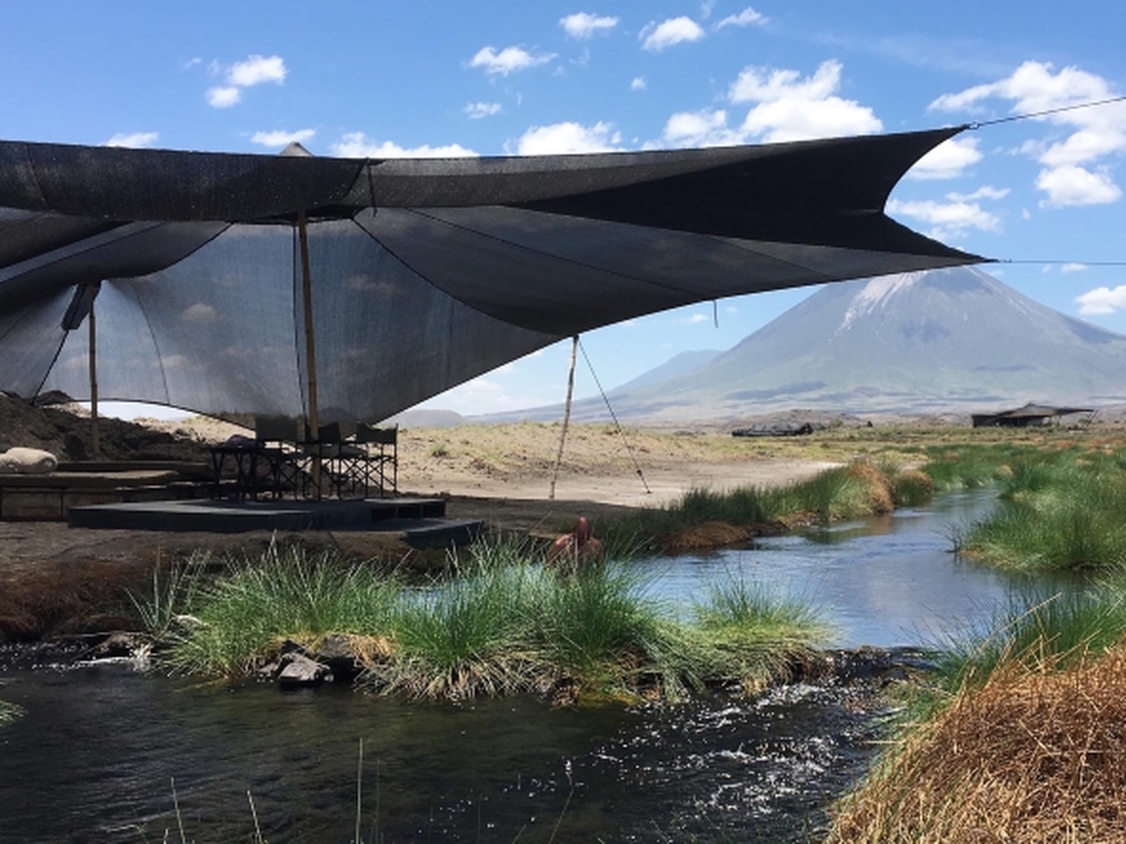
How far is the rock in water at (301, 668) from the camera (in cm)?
769.1
